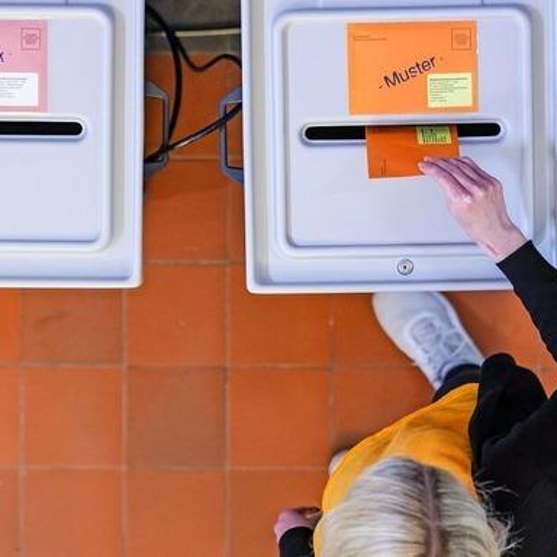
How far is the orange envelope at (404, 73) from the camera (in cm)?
329.8
